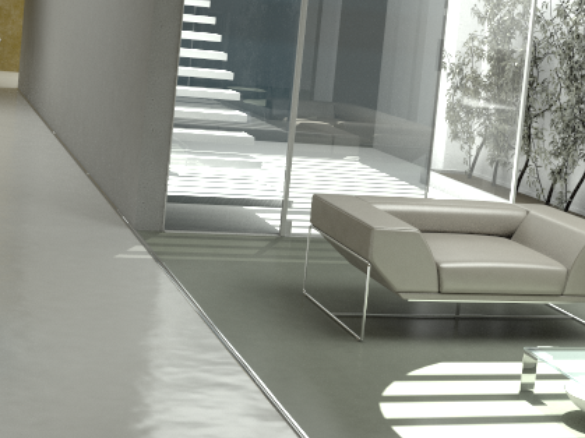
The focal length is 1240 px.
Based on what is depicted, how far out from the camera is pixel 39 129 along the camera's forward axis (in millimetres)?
14023

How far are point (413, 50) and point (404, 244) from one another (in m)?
3.04

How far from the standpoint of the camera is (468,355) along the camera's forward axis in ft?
19.8

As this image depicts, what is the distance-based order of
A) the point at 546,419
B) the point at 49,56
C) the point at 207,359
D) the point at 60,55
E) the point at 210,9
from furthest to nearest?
1. the point at 49,56
2. the point at 60,55
3. the point at 210,9
4. the point at 207,359
5. the point at 546,419

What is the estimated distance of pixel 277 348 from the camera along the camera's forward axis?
5.88 metres

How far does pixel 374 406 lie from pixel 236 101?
3.83 meters

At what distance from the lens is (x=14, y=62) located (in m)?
22.8

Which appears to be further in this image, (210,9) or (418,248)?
(210,9)

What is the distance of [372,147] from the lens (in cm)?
882

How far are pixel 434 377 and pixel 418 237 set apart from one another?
2.54ft

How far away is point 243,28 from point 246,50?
15 cm

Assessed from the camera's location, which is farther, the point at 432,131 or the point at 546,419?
the point at 432,131

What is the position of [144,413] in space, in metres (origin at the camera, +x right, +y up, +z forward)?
(-0.55, -0.73, 4.81)

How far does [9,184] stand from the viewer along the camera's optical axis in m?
9.93

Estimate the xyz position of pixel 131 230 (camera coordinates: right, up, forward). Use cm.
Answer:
(-107, -7, 846)

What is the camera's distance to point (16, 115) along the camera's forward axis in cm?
1528

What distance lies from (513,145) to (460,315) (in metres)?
2.68

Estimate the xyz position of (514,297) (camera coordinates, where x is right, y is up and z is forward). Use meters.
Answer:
(1.13, -0.40, 6.29)

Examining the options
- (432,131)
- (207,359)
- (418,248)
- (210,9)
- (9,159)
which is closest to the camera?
(207,359)

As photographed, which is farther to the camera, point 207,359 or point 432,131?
point 432,131

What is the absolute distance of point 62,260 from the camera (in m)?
7.37

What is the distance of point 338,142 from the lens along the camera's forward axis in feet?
28.7

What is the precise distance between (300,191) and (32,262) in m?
2.19
